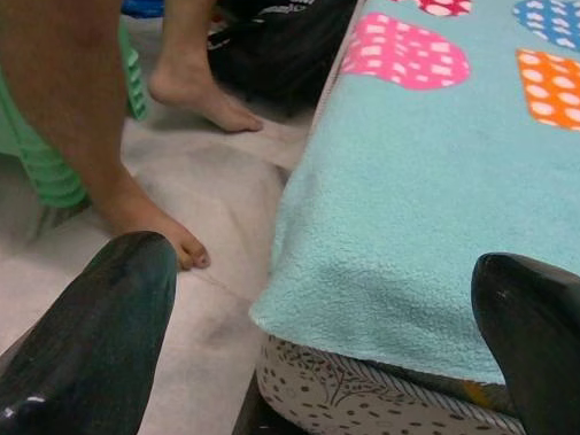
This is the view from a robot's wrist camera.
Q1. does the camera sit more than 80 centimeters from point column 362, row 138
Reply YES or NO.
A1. NO

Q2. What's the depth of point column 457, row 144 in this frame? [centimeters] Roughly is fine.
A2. 33 centimeters or so.

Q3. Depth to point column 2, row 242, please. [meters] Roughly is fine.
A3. 0.77 meters, roughly.

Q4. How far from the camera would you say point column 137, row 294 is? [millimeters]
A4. About 79 millimeters.

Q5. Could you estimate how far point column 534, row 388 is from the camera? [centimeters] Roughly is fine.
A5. Around 8 centimeters.

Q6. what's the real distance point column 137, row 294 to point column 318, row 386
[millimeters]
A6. They're about 255 millimeters apart.

